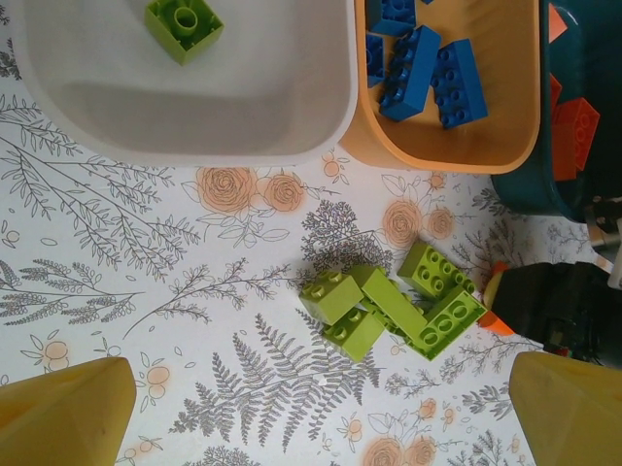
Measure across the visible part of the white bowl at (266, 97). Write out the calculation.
True span ≈ 15.8 cm
Edge pixels: (25, 83), (356, 83)
Span in the image = 356 - 25 = 331 px
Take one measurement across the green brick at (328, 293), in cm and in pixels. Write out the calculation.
True span ≈ 3.2 cm
Edge pixels: (316, 279), (346, 313)
Span in the image = √((346 - 316)² + (313 - 279)²) = 45 px
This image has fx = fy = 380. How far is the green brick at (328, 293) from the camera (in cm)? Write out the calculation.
Distance = focal length × true span / span in the image = 380 × 3.2 / 45 = 27.0 cm
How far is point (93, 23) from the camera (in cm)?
21.8
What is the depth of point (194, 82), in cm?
24.2
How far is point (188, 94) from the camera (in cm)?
24.1
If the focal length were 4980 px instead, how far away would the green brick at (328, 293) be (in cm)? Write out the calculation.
Distance = focal length × true span / span in the image = 4980 × 3.2 / 45 = 354.1 cm
